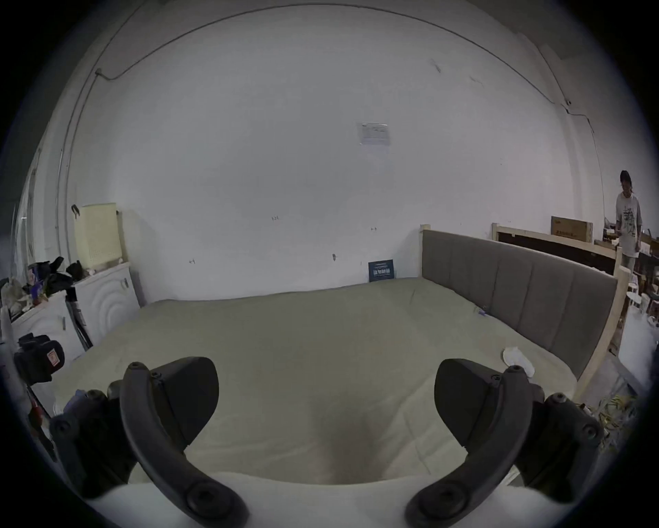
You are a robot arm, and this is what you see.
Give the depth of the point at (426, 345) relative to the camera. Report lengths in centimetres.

I'd say 55.0 cm.

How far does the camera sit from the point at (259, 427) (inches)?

I'd say 12.8 in.

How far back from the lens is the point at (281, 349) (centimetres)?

Maybe 63.1 cm.

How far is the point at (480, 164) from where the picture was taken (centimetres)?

I'd say 115.9 cm.

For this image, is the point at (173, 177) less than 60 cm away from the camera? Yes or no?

no

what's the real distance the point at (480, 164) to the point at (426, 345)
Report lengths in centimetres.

I get 155.7 cm.

